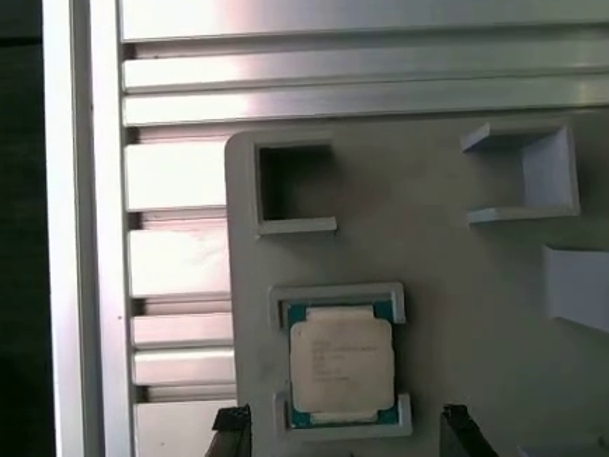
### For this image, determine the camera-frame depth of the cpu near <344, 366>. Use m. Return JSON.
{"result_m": 0.235}

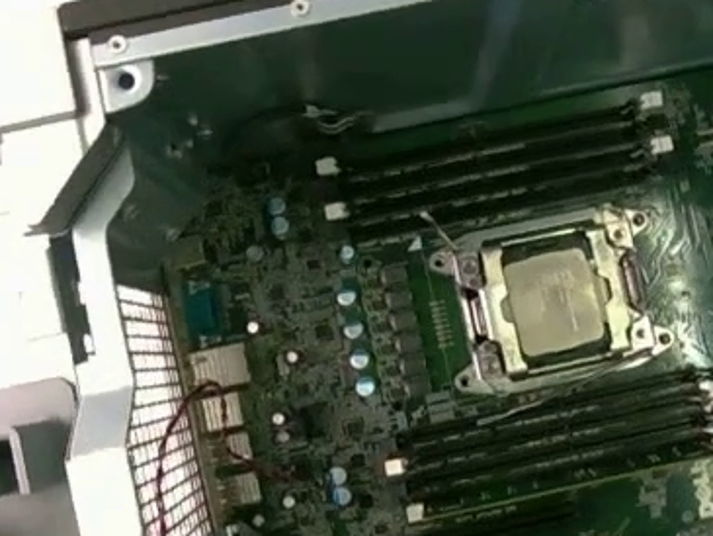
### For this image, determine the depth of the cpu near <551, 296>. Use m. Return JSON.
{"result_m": 0.342}

